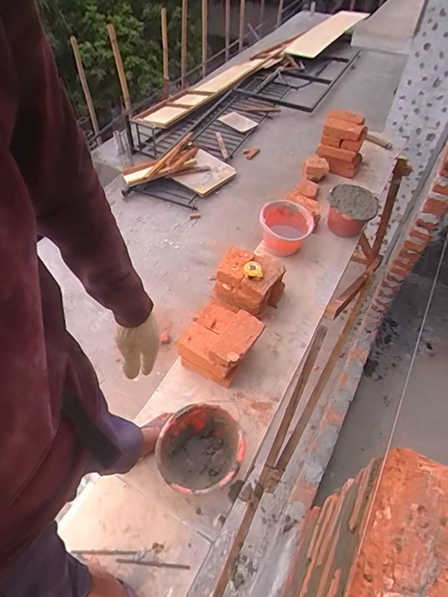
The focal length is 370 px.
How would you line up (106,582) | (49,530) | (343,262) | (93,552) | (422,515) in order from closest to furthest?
(422,515)
(49,530)
(106,582)
(93,552)
(343,262)

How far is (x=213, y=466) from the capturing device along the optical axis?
112.8cm

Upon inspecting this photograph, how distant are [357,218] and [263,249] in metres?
0.470

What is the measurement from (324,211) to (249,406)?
1.072 meters

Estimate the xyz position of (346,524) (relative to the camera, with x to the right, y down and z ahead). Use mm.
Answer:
(171, 314, 514)

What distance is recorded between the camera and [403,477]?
448mm

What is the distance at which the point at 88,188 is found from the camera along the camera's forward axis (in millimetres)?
397

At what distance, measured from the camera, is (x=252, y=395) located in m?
1.298

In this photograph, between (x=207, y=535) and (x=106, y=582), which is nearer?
(x=106, y=582)

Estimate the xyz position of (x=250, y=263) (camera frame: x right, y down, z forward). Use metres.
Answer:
(0.098, -0.126, 1.349)

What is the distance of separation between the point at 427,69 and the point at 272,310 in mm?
1881

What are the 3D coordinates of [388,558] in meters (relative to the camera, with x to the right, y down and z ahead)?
(0.177, 0.280, 0.398)

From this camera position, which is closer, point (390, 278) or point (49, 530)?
point (49, 530)

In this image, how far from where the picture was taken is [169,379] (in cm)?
132.3

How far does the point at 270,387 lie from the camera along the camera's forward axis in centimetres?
130.5

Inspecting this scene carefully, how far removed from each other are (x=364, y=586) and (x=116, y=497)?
880 mm

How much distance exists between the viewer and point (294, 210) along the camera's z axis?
1658mm

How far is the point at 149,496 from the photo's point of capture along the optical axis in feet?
3.550

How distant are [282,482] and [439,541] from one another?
1956 millimetres

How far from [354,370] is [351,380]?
8.0 cm

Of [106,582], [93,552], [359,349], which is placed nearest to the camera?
[106,582]

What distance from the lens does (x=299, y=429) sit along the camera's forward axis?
162.2 cm
